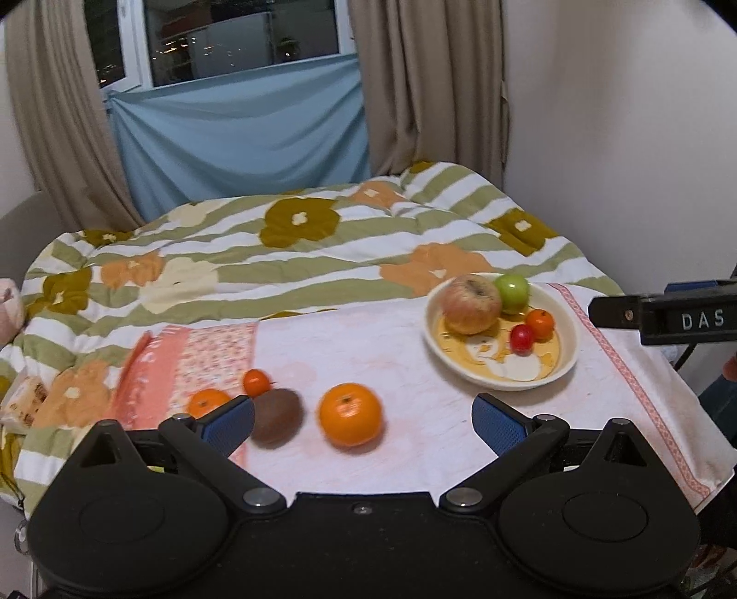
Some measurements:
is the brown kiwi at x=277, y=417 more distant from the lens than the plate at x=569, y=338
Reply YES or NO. NO
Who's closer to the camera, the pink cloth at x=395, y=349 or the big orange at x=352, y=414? The big orange
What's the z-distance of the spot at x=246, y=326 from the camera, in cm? Approx. 46.2cm
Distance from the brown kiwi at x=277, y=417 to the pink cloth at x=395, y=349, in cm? Approx. 16.5cm
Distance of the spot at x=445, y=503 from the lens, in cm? Approx. 6.1cm
